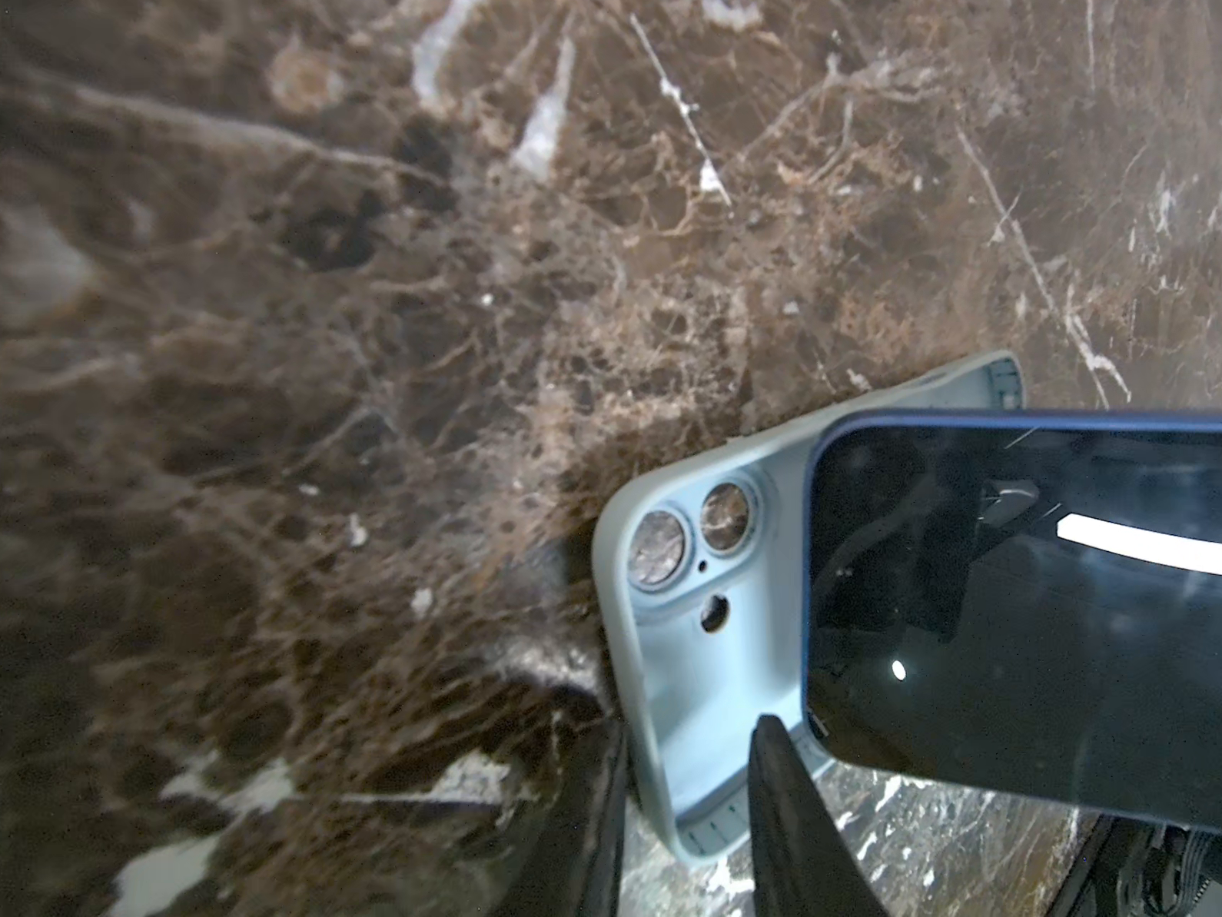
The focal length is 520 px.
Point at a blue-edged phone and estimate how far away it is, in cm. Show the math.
Position in the image: (1118, 607)
Edges: (1115, 811), (1120, 414)
Apparent span = √((1120 − 1115)² + (811 − 414)²) = 397 px
Physical span ≈ 6.7 cm
Depth = focal length × physical span / apparent span = 520 × 6.7 / 397 = 8.8 cm
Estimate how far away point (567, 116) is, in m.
0.087
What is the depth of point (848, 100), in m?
0.125
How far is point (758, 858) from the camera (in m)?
0.084
